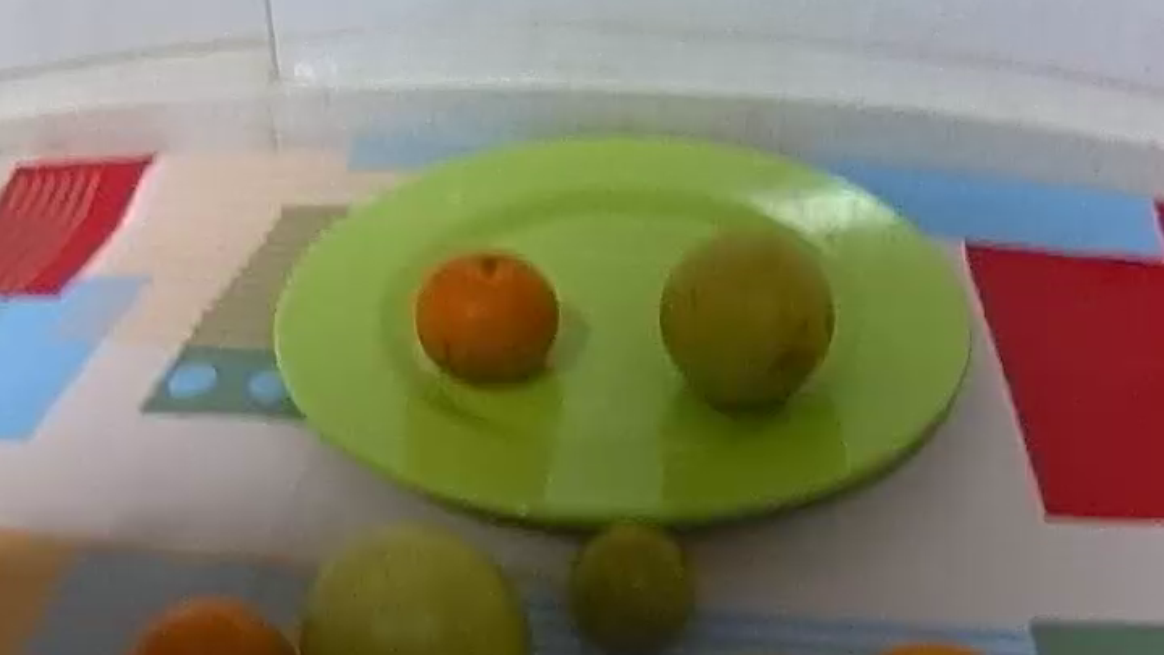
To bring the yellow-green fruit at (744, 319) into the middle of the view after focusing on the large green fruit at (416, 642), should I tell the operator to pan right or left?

Right.

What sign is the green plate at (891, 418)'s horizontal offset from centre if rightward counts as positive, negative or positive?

Positive.

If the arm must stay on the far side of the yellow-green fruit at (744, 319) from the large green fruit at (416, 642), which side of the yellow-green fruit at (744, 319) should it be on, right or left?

Right.

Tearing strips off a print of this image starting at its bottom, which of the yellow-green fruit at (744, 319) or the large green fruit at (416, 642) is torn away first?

The large green fruit.

